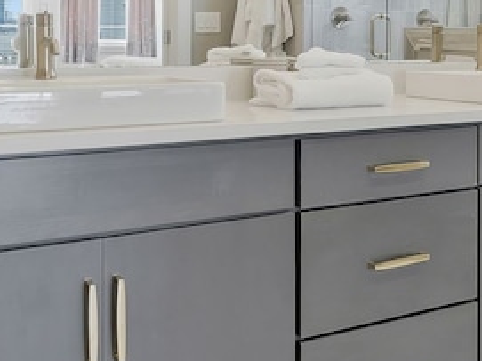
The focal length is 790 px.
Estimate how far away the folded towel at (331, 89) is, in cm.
182.0
